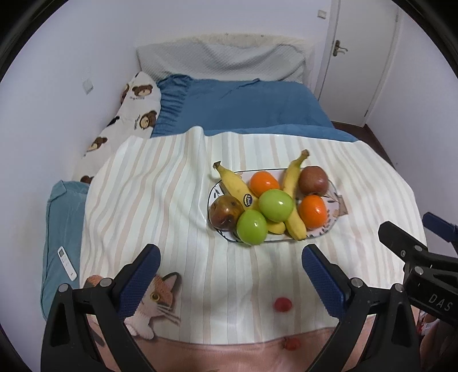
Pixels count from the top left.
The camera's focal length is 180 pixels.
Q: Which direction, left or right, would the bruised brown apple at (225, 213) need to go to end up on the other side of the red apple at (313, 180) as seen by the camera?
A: right
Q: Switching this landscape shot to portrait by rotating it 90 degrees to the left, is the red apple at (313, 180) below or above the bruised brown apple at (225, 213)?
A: above
